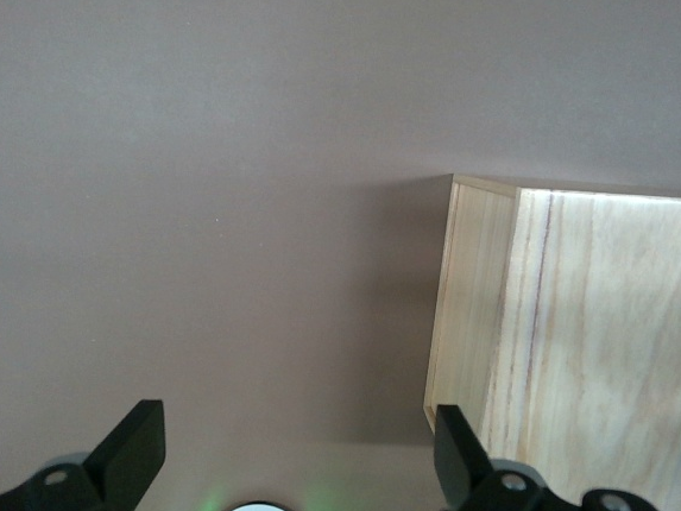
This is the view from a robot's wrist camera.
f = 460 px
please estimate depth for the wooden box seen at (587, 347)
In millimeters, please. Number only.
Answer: 443
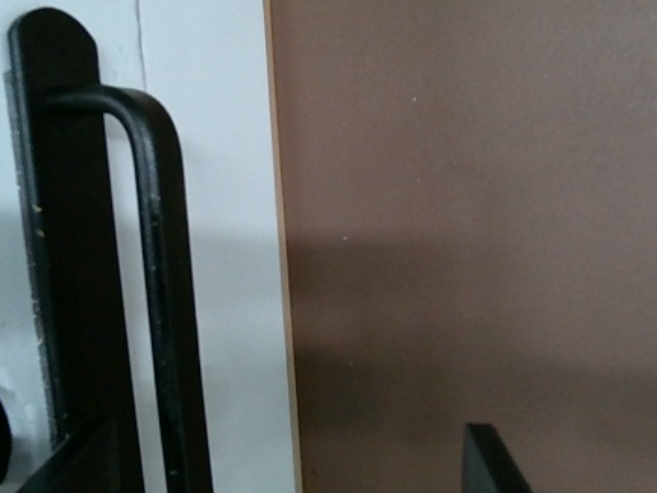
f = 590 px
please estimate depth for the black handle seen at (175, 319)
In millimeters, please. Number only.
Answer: 158
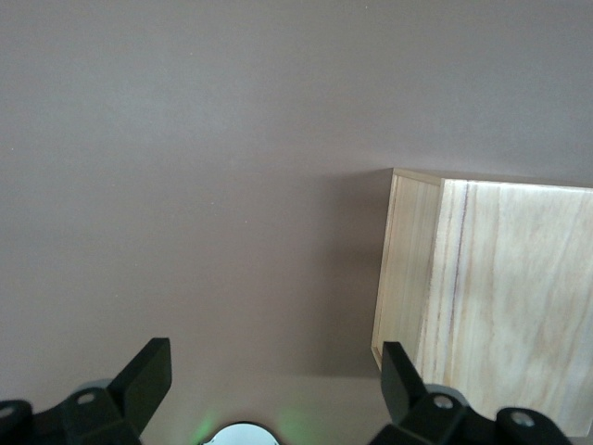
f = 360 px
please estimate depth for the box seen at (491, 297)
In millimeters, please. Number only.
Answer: 445
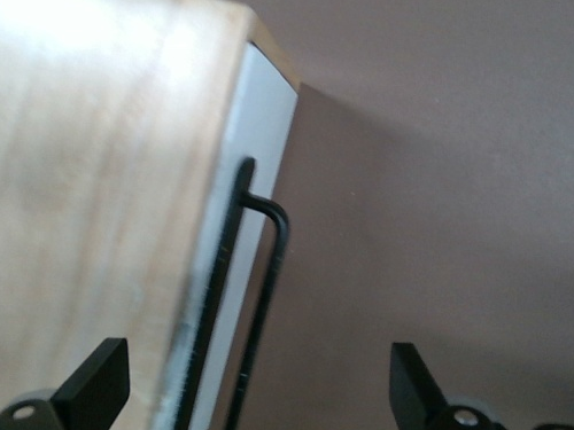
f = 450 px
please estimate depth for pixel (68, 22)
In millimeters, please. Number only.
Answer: 196
